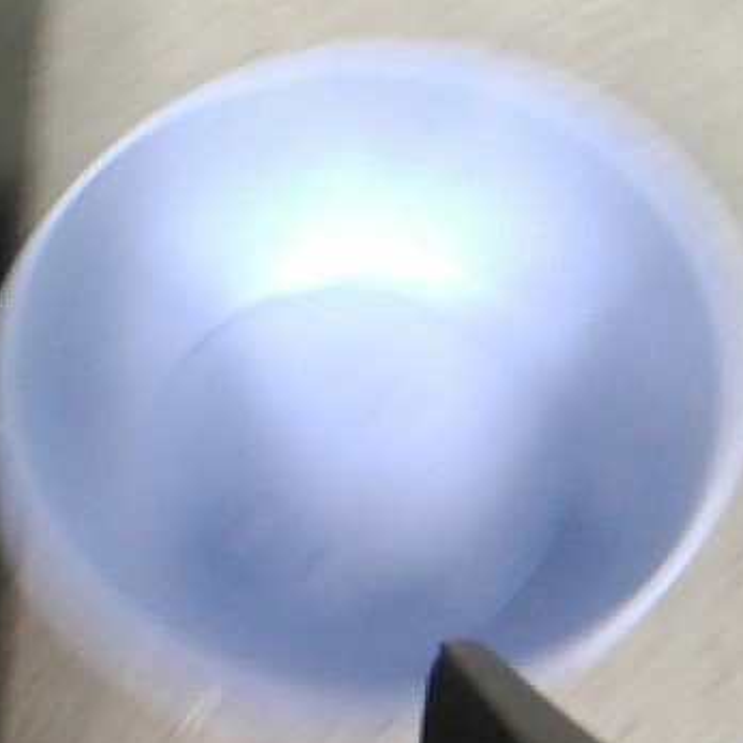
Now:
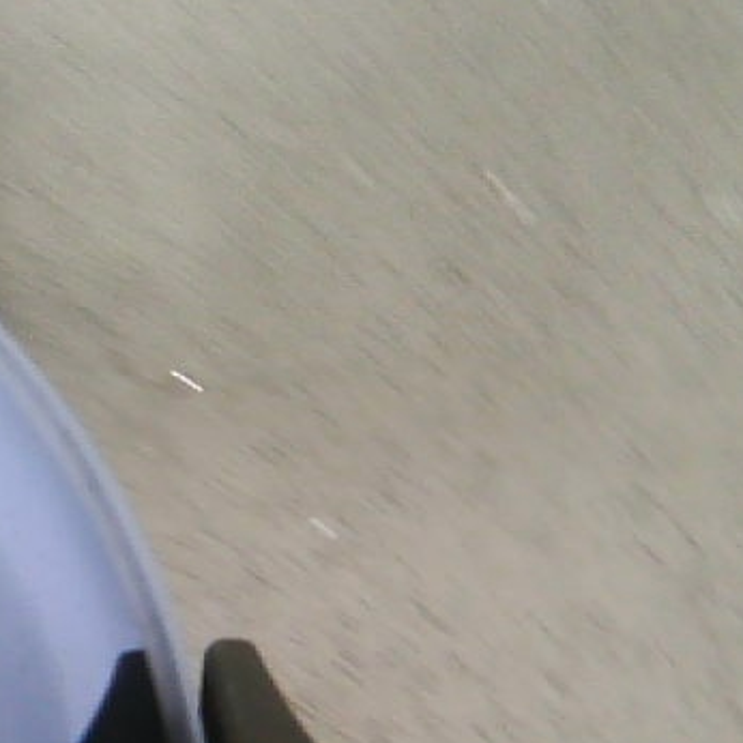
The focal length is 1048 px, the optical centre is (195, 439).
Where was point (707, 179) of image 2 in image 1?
out of view
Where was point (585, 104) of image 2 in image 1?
out of view
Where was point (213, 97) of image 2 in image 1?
out of view
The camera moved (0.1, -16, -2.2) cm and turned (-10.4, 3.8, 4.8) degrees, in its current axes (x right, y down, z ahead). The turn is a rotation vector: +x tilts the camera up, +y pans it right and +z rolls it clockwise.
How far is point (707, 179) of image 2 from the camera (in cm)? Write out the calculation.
Same point in image 1: out of view, so can't triangulate
Estimated depth ≈ 34.3 cm
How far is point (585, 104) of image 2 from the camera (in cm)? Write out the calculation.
Same point in image 1: out of view, so can't triangulate
Estimated depth ≈ 35.5 cm
